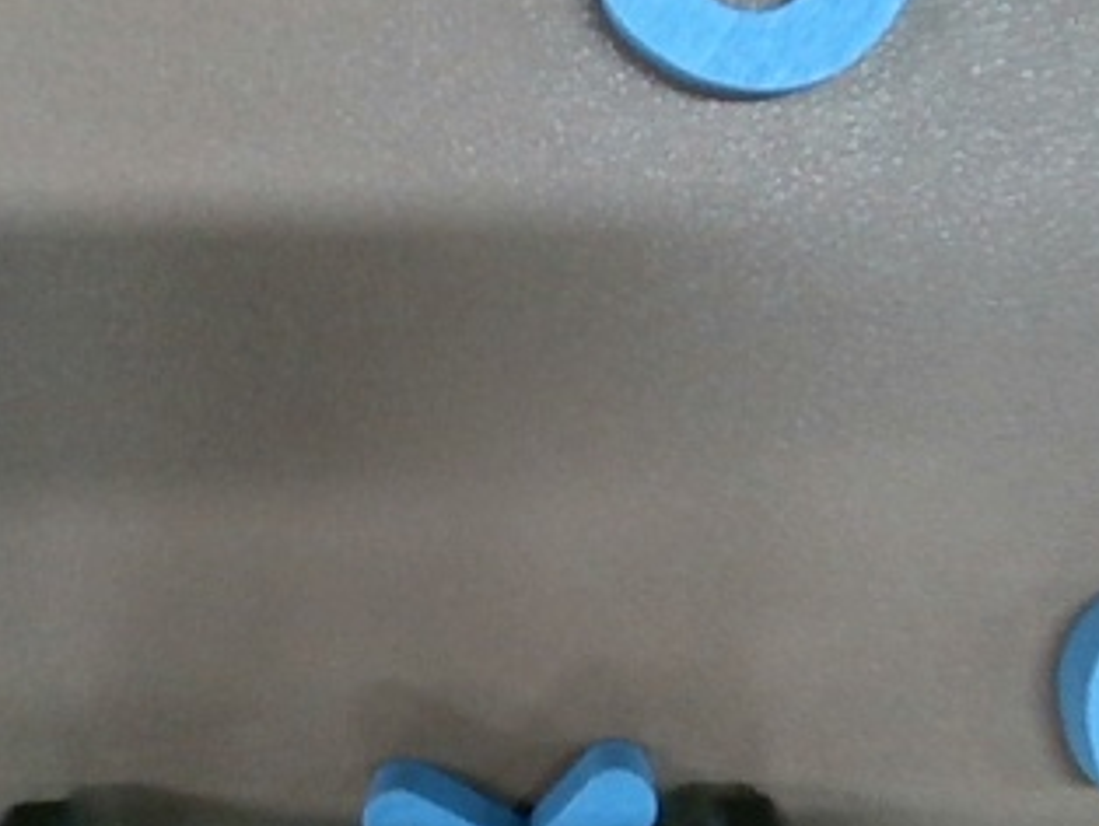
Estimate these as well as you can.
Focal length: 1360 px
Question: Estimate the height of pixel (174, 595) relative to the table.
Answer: Its height is 0.0 centimetres.

